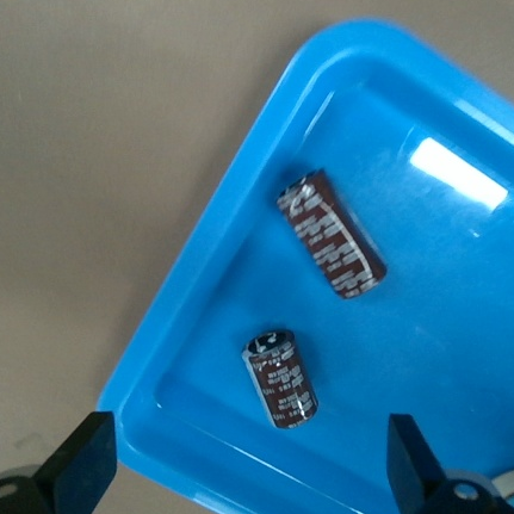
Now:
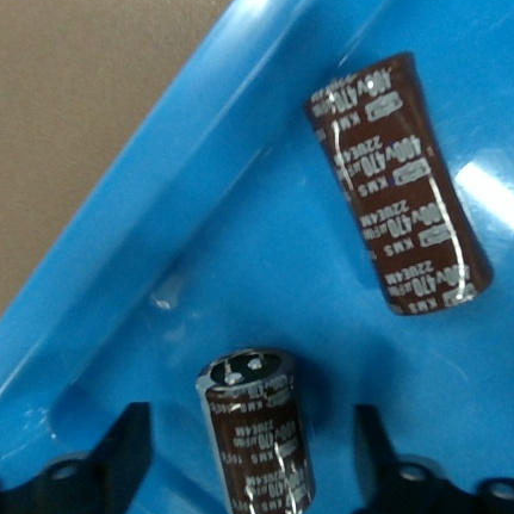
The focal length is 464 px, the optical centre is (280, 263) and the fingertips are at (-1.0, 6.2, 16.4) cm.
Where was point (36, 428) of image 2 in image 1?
[147, 402]
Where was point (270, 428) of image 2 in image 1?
[286, 371]
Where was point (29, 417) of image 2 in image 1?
[142, 396]
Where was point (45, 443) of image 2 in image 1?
[155, 409]
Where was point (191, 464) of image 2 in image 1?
[244, 406]
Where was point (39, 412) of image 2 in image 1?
[148, 392]
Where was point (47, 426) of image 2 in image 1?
[153, 400]
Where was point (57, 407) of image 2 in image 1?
[159, 388]
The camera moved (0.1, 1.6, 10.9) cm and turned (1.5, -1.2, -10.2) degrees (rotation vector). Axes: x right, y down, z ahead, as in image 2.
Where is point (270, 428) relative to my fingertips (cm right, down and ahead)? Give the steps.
Match in image 1: (286, 371)
Lens distortion: small
Without the rotation = (286, 371) rotated by (-1.5, 1.2, 10.2) degrees = (275, 384)
Shift in y = 384 - 428 = -44 px
Pixels from centre = 384 - 263 = 121 px
Depth = (focal length * move down - pixels from centre * move ahead) / shift = (464 * 1.6 - 121 * 10.9) / (-44) = (742.4 - 1318.9) / (-44) = -576.5 / (-44) = 13.1 cm
Right of the camera = (x - centre x) * depth / focal length = (270 - 280) * 13.1 / 464 = -0.3 cm
Down from the camera = (y - centre y) * depth / focal length = (428 - 263) * 13.1 / 464 = 4.7 cm
From the fingertips = (right, down, depth) - fingertips = (-0.3, 4.7, 13.1) - (-1.0, 6.2, 16.4) = (0.7, -1.5, -3.3) cm
Between the fingers? no
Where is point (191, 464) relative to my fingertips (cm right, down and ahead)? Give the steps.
Match in image 1: (244, 406)
Lens distortion: small
Without the rotation = (244, 406) rotated by (-1.5, 1.2, 10.2) degrees = (227, 411)
Shift in y = 411 - 464 = -53 px
Pixels from centre = 411 - 263 = 148 px
Depth = (focal length * move down - pixels from centre * move ahead) / shift = (464 * 1.6 - 148 * 10.9) / (-53) = (742.4 - 1613.2) / (-53) = -870.8 / (-53) = 16.4 cm
Right of the camera = (x - centre x) * depth / focal length = (191 - 280) * 16.4 / 464 = -3.1 cm
Down from the camera = (y - centre y) * depth / focal length = (464 - 263) * 16.4 / 464 = 7.1 cm
From the fingertips = (right, down, depth) - fingertips = (-3.1, 7.1, 16.4) - (-1.0, 6.2, 16.4) = (-2.1, 0.9, 0.0) cm
Between the fingers? maybe
